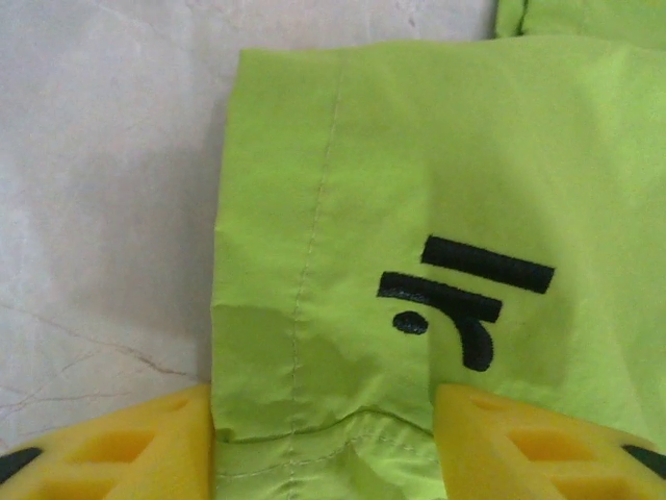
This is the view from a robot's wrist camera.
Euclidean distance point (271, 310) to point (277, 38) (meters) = 0.062
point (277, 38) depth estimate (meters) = 0.094
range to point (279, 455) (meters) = 0.089
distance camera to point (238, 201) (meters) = 0.080
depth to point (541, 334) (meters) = 0.093
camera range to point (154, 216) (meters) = 0.089
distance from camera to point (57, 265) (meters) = 0.084
